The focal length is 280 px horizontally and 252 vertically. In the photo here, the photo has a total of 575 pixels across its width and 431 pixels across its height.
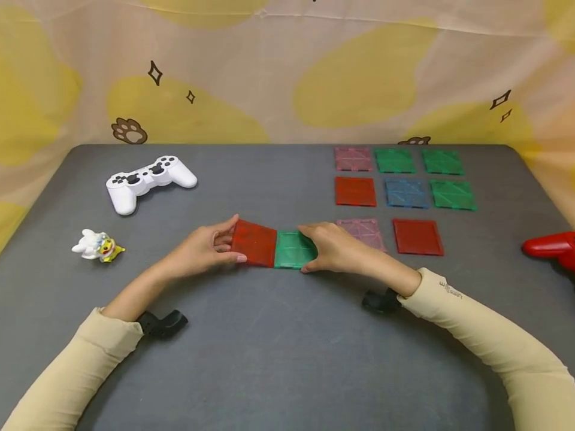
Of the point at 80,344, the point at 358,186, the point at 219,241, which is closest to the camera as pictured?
the point at 80,344

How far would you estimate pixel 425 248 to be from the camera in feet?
1.587

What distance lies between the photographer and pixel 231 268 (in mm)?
467

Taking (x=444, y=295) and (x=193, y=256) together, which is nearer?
(x=444, y=295)

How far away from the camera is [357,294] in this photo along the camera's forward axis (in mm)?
436

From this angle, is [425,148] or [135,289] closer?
[135,289]

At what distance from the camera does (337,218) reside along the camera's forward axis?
52.5 cm

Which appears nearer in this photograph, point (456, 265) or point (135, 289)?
point (135, 289)

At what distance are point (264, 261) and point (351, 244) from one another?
150 millimetres

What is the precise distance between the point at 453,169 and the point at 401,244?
0.829 feet

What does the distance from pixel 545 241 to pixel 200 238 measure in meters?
0.555

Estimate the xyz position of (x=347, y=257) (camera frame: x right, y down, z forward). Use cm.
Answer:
(7.9, 6.1, 37.2)

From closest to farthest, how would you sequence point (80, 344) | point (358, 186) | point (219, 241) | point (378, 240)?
point (80, 344) → point (219, 241) → point (378, 240) → point (358, 186)

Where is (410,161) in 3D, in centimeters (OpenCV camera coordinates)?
(26.7, -13.0, 61.4)

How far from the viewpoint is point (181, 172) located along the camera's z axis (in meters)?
0.555

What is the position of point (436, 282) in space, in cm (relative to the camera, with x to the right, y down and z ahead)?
(17.9, 8.9, 33.9)

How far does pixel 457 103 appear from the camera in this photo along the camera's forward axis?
21.96 inches

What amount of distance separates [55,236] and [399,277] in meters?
0.563

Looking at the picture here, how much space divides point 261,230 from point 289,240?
0.166ft

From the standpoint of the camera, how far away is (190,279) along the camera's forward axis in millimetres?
460

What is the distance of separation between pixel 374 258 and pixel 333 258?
5.3 centimetres

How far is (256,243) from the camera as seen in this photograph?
46.9cm

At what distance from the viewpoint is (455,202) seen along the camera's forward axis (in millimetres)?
544
